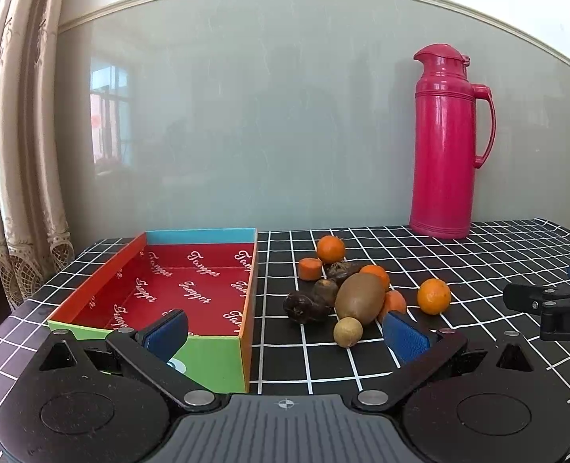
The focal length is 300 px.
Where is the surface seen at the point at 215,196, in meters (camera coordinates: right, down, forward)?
(-0.140, -0.070, 0.587)

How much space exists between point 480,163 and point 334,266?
38.2 cm

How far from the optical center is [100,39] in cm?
46.4

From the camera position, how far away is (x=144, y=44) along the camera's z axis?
48.2 centimetres

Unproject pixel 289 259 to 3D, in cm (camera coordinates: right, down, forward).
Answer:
(0.7, 4.2, 43.9)

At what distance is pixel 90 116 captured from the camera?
1.696 ft

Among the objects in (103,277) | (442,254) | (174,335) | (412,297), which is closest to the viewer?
(174,335)

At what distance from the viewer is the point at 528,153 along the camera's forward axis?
1.899 ft

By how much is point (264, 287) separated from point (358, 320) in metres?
0.14

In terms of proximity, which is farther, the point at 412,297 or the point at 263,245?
the point at 263,245

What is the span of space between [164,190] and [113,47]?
35.7cm

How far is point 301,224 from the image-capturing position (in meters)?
0.61

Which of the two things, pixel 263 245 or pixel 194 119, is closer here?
pixel 263 245

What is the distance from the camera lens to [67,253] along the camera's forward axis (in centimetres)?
53.0

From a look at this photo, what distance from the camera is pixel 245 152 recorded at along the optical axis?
0.56 meters

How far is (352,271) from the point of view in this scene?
340mm

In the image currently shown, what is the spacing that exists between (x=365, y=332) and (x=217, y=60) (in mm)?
541

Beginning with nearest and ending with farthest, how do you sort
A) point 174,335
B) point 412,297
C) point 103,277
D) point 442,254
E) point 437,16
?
point 174,335, point 103,277, point 412,297, point 442,254, point 437,16

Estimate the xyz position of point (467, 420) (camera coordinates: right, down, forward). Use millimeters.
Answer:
(38, 39, 44)

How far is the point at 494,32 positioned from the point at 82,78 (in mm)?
1007

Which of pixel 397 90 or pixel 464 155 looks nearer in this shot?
pixel 464 155

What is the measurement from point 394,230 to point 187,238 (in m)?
0.39

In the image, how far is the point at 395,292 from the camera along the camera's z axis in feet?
0.92
